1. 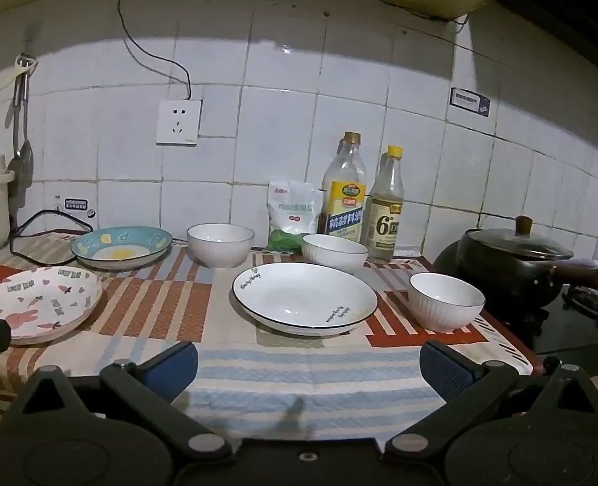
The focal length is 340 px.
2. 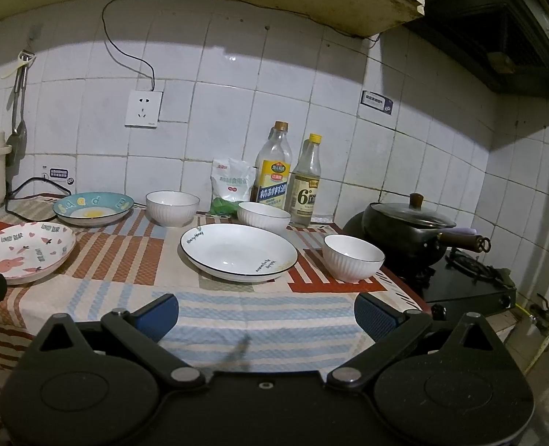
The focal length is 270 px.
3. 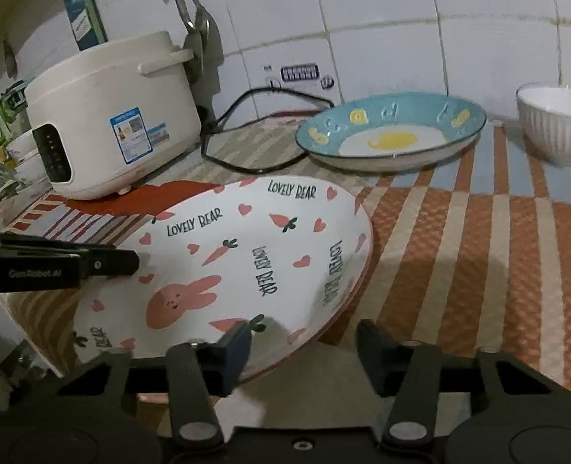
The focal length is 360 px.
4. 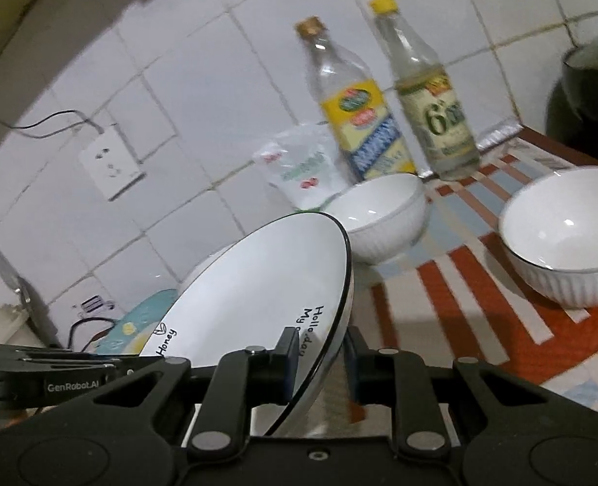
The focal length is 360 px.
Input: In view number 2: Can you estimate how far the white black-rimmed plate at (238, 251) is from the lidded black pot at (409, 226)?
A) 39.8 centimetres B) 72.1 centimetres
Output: A
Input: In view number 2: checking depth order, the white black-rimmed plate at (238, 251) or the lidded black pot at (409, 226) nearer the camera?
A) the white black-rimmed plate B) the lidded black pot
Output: A
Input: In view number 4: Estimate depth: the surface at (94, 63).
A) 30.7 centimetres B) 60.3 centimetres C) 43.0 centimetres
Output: C
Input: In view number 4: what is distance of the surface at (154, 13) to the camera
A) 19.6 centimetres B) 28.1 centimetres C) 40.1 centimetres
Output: C
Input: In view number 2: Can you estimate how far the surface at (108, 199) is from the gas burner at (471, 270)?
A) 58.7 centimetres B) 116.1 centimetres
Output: B
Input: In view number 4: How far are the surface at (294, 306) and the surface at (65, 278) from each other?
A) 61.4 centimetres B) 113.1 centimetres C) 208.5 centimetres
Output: A
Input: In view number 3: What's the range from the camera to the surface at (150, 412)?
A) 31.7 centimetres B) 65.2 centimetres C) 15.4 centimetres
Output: C
